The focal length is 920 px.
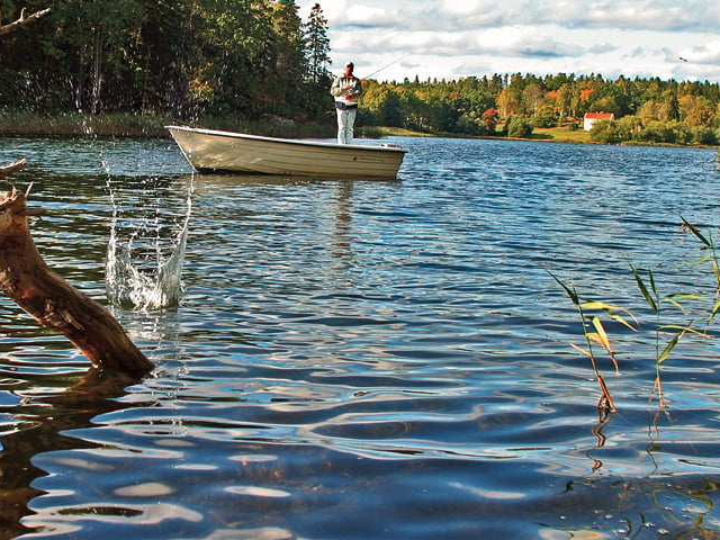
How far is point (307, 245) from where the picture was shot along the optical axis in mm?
13113

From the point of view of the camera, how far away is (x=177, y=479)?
422cm

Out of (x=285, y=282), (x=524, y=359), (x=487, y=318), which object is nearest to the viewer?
(x=524, y=359)

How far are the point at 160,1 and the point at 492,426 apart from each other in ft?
210

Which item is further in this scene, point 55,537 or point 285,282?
point 285,282

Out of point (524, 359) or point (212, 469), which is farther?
point (524, 359)

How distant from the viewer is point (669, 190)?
29.4 meters

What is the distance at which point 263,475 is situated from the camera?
4.30 metres

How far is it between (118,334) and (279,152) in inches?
817

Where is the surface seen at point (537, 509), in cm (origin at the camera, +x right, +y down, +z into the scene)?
(77, 103, 397)

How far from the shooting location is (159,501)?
13.1 ft

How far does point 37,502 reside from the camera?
12.9 feet

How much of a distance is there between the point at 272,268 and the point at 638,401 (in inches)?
237

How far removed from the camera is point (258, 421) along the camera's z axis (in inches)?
203

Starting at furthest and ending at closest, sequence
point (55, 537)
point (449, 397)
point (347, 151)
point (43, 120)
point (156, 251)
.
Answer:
point (43, 120) → point (347, 151) → point (156, 251) → point (449, 397) → point (55, 537)

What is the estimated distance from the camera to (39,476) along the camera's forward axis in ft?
13.8

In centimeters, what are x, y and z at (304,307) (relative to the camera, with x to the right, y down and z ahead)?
(-52, 35, 869)

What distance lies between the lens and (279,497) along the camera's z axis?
13.3 ft

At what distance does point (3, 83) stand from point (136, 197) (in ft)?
130

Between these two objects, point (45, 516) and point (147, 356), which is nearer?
point (45, 516)

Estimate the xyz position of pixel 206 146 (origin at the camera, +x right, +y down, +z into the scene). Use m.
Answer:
(-4.36, -3.51, 26.15)

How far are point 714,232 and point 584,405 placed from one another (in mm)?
13102

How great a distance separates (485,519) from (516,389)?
2.17 m
